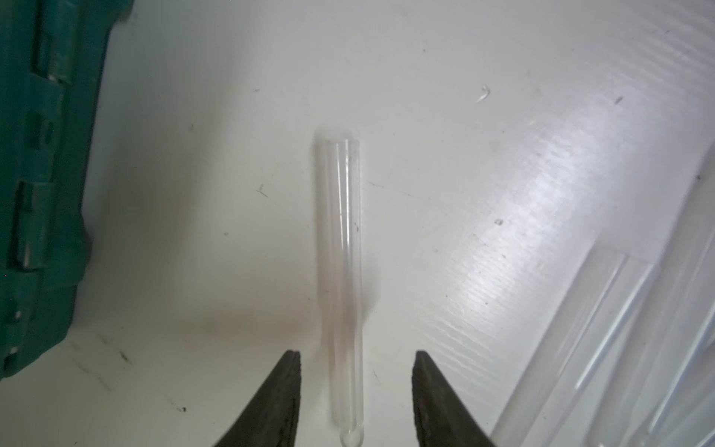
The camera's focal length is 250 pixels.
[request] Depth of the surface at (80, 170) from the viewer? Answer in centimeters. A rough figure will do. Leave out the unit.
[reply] 11
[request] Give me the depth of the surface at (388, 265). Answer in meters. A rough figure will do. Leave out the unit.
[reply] 0.12
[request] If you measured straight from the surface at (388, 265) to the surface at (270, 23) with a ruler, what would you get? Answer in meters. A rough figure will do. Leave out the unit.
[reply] 0.11
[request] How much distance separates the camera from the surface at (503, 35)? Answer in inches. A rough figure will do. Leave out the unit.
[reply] 4
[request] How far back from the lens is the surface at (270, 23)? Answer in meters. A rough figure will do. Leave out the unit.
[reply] 0.10
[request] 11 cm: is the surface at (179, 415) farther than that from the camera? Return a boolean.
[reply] True
